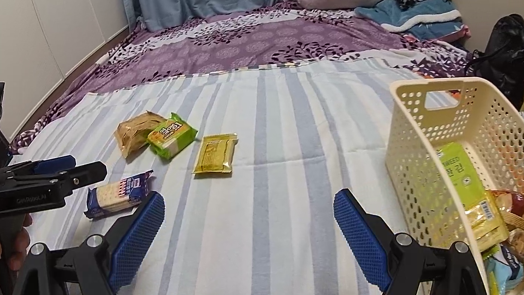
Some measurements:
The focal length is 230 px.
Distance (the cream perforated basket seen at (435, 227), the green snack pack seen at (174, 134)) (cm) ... 35.5
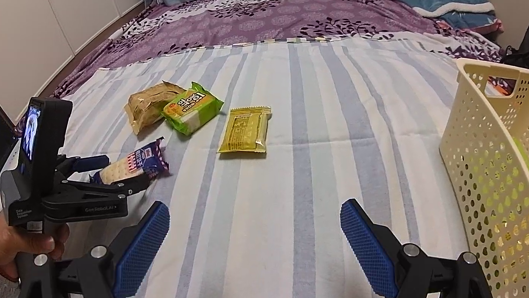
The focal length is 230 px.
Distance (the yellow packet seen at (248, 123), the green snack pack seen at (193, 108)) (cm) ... 8.0
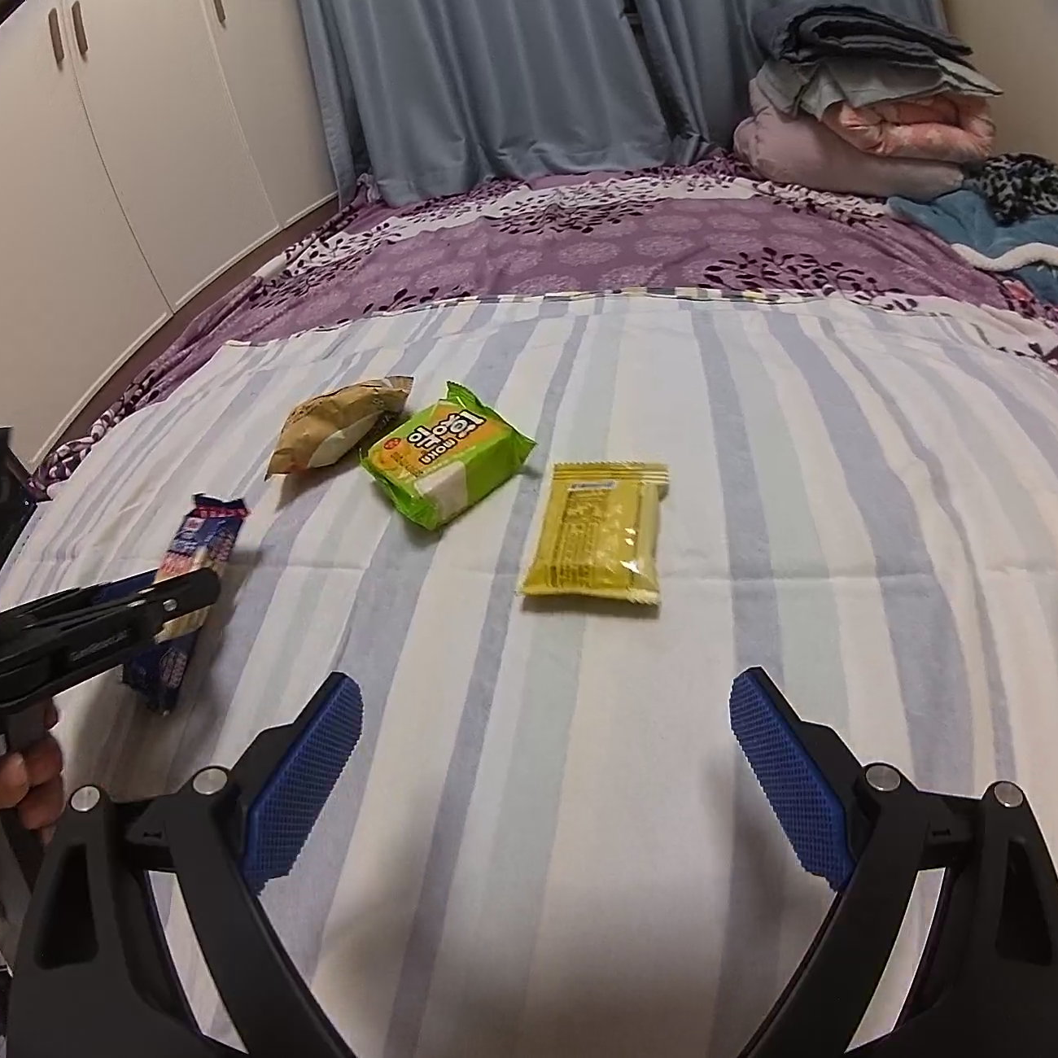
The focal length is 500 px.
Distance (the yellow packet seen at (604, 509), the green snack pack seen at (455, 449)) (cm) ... 7.8
